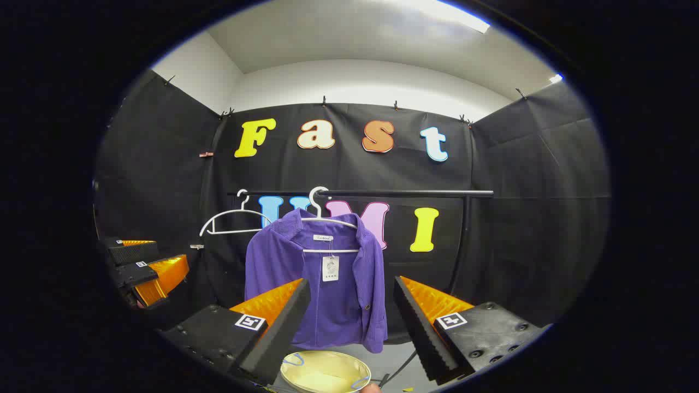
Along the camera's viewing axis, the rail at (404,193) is 14.2 in out.
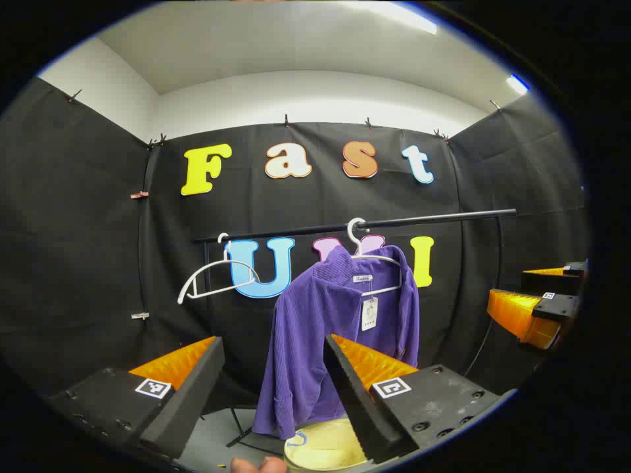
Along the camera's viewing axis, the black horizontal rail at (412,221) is 17.4 in out.
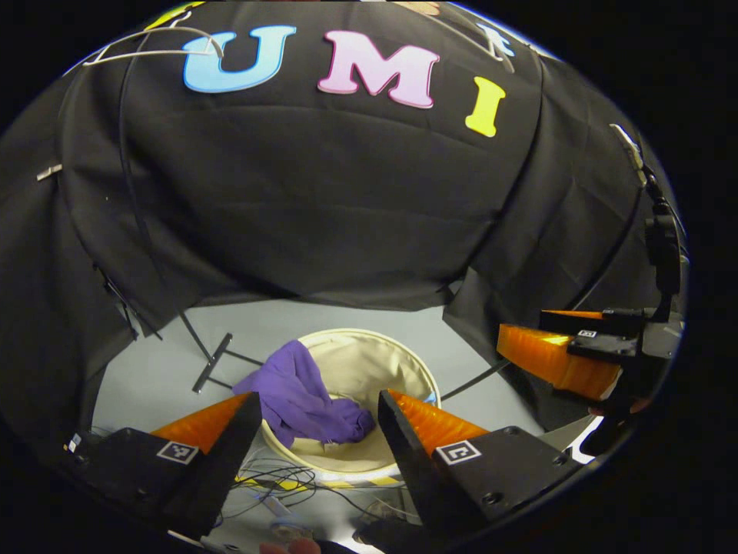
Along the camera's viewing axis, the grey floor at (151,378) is 25.5 in out.
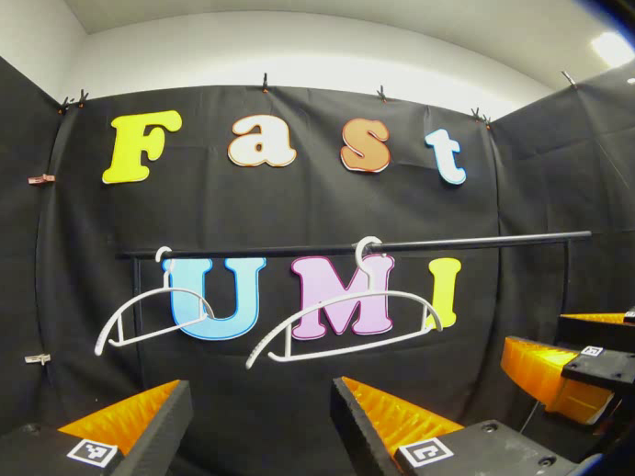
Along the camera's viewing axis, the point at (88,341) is 28.2 in out.
